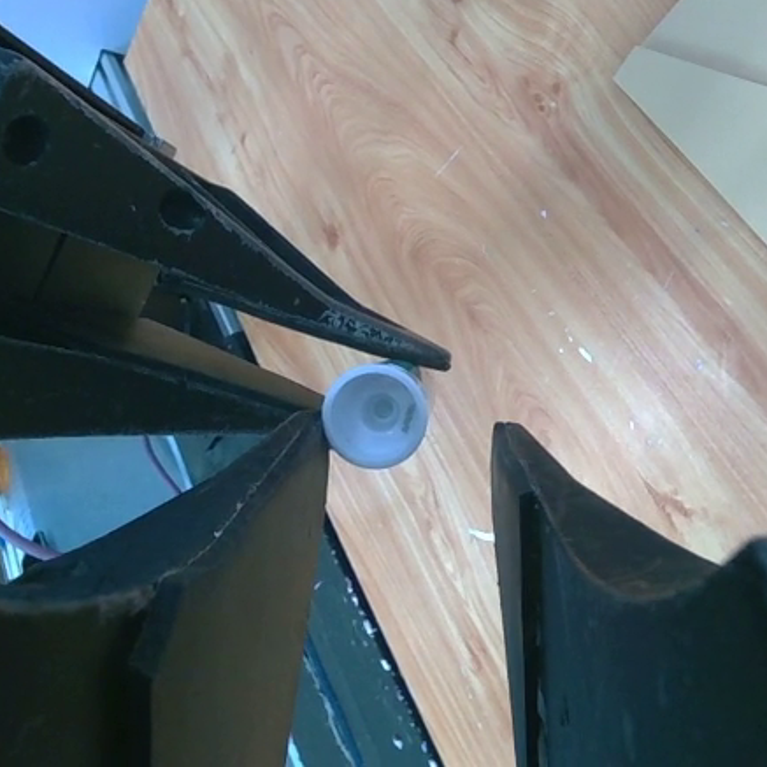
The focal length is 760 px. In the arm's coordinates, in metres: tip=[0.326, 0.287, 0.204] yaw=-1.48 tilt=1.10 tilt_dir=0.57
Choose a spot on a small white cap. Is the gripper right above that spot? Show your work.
Small white cap: at (374, 411)
Where the gripper would land: (758, 400)
Gap right in the image ≈ 0.003 m
Gap up in the image ≈ 0.005 m
Image right, in the arm's axes = (cos(yaw), sin(yaw)) = (cos(-1.48), sin(-1.48)) = (0.091, -0.996)
Image up, in the arm's axes = (-sin(yaw), cos(yaw)) = (0.996, 0.091)
Move = gap right × image right + gap up × image up = 0.003 × (0.091, -0.996) + 0.005 × (0.996, 0.091) = (0.005, -0.003) m
Target = tip + move = (0.326, 0.287) + (0.005, -0.003) = (0.331, 0.284) m
Length of the move = √(0.005² + (-0.003)²) = 0.006 m
Lined up (within 0.02 m)? 0.006 < 0.02, so yes
